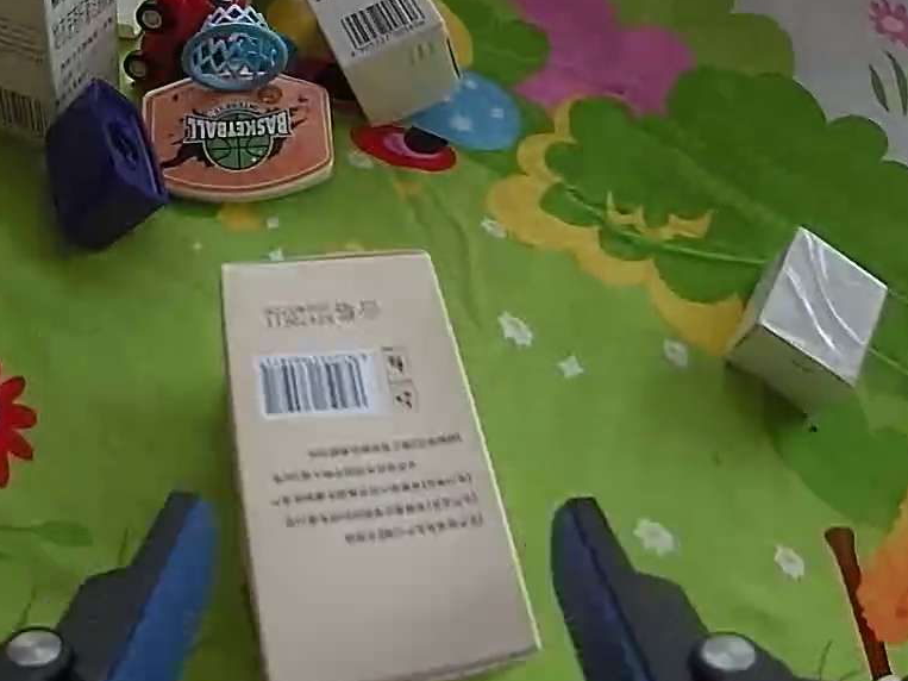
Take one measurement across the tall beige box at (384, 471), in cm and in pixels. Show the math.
Real size ≈ 5.1 cm
Endpoints: (239, 497), (488, 454)
Size in the image = √((488 - 239)² + (497 - 454)²) = 253 px
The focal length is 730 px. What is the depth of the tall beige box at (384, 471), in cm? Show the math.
Depth = focal length · real size / size in the image = 730 · 5.1 / 253 = 14.7 cm
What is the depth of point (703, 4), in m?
0.27
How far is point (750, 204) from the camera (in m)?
0.26
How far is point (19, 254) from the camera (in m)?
0.21
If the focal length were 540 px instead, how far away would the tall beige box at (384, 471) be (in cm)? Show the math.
Depth = focal length · real size / size in the image = 540 · 5.1 / 253 = 10.9 cm
